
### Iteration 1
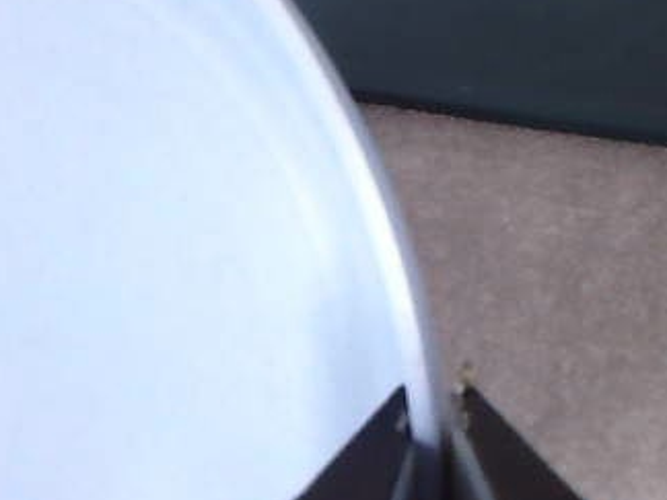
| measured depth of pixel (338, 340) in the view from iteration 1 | 15.2 centimeters |

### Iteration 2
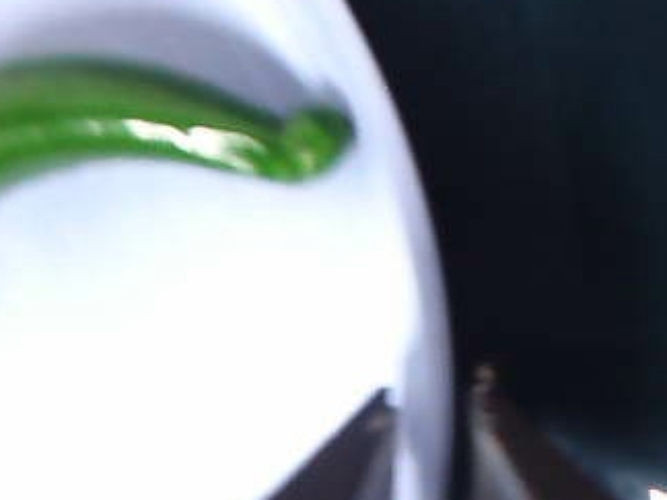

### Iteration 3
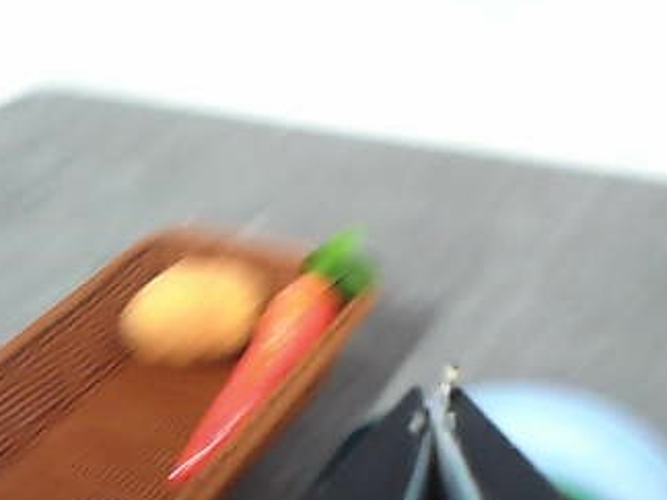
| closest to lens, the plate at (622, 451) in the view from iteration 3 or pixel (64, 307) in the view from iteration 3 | the plate at (622, 451) in the view from iteration 3 |
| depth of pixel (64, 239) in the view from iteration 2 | 17.0 centimeters |
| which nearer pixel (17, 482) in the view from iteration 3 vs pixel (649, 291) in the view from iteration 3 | pixel (17, 482) in the view from iteration 3 |
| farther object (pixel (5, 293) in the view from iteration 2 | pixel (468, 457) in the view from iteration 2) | pixel (5, 293) in the view from iteration 2 |
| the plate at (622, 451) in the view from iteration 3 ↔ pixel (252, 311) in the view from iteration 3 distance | 24.6 centimeters |
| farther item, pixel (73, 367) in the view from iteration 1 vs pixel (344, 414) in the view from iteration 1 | pixel (73, 367) in the view from iteration 1 |
